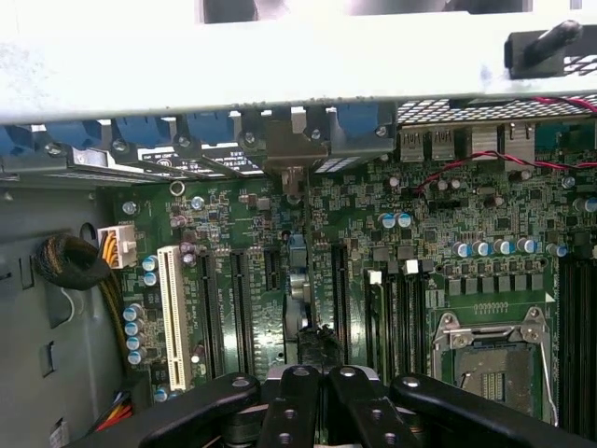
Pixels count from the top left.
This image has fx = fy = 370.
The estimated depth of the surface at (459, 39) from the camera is 7.2 cm.
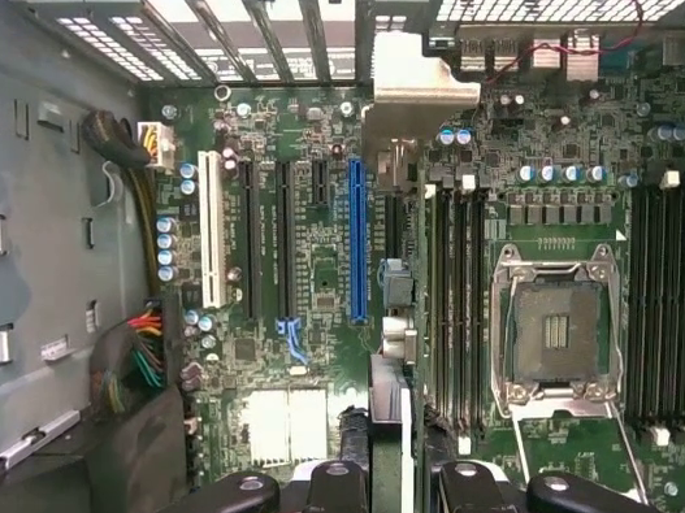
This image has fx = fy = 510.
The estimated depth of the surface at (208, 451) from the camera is 30.3 cm.
